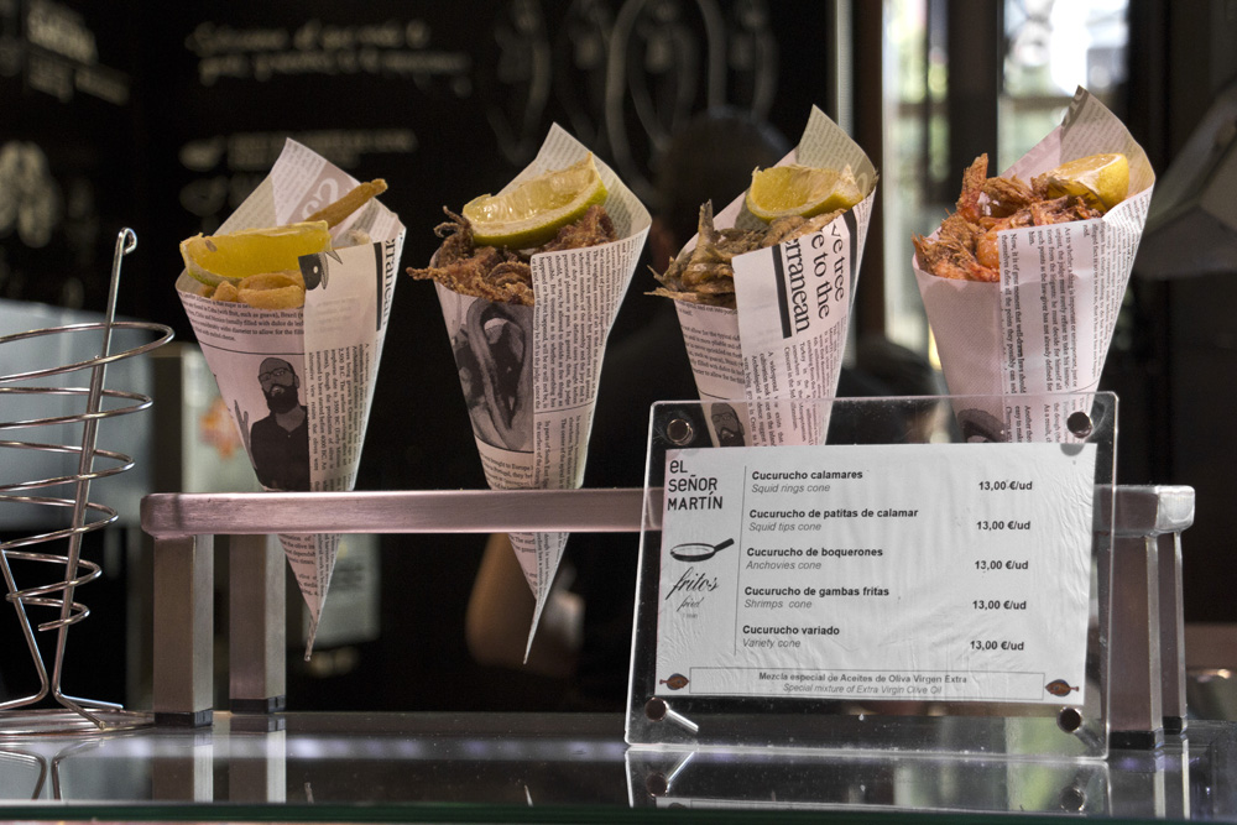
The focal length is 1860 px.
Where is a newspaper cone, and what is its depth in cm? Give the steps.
Location: (546, 363)
Endpoints: (527, 652), (583, 147)
Span in pixels = √((583 − 527)² + (652 − 147)²) = 508 px
Real span ≈ 26.0 cm
Distance from the camera = focal length × real span ÷ span in pixels = 1860 × 26.0 ÷ 508 = 95.2 cm
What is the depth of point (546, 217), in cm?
94.5
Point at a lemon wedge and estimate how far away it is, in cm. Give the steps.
Location: (252, 251)
Endpoints: (184, 264), (329, 236)
Span in pixels = √((329 − 184)² + (264 − 236)²) = 148 px
Real span ≈ 7.5 cm
Distance from the camera = focal length × real span ÷ span in pixels = 1860 × 7.5 ÷ 148 = 94.3 cm
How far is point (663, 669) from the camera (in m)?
0.85
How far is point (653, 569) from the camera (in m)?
0.87
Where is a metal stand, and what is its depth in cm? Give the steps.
Location: (580, 516)
Endpoints: (157, 568), (1174, 598)
Span in pixels = √((1174 − 157)² + (598 − 568)²) = 1017 px
Real span ≈ 50.8 cm
Distance from the camera = focal length × real span ÷ span in pixels = 1860 × 50.8 ÷ 1017 = 92.9 cm
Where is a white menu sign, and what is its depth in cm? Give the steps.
Location: (876, 570)
Endpoints: (661, 578), (1087, 567)
Span in pixels = √((1087 − 661)² + (578 − 567)²) = 426 px
Real span ≈ 19.2 cm
Distance from the camera = focal length × real span ÷ span in pixels = 1860 × 19.2 ÷ 426 = 83.8 cm
